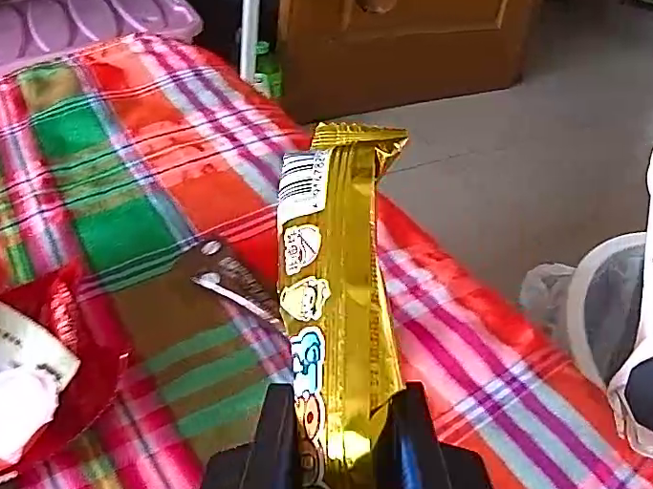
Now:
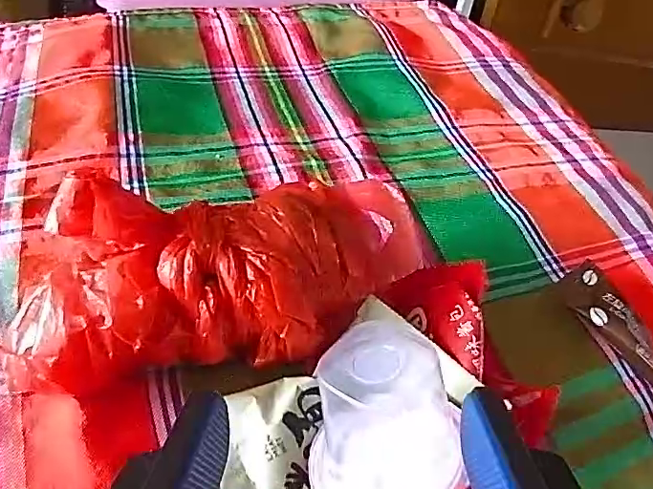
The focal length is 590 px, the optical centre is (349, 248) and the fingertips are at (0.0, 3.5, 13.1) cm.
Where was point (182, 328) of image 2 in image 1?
out of view
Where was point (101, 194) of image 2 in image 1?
out of view
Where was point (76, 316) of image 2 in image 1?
out of view
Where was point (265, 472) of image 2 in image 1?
out of view
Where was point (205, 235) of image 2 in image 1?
out of view
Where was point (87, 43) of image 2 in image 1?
out of view
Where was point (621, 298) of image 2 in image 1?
[241, 259]
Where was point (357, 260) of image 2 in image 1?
out of view
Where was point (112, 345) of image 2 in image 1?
out of view
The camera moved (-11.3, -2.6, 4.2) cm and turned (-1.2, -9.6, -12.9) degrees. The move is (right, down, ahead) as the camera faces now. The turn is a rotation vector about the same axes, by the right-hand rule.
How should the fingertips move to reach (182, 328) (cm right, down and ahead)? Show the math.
In image 1: out of view, so can't triangulate
Depth ≈ 15.3 cm
Right of the camera ≈ -4.5 cm
Down from the camera ≈ 2.1 cm
Offset = (right, down, depth) - fingertips = (-4.5, 2.1, 15.3) - (0.0, 3.5, 13.1) = (-4.5, -1.4, 2.2) cm
Between the fingers? no
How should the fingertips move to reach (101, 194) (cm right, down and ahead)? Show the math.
In image 1: out of view, so can't triangulate
Depth ≈ 14.1 cm
Right of the camera ≈ -6.3 cm
Down from the camera ≈ -1.4 cm
Offset = (right, down, depth) - fingertips = (-6.3, -1.4, 14.1) - (0.0, 3.5, 13.1) = (-6.3, -4.9, 1.0) cm
Between the fingers? no
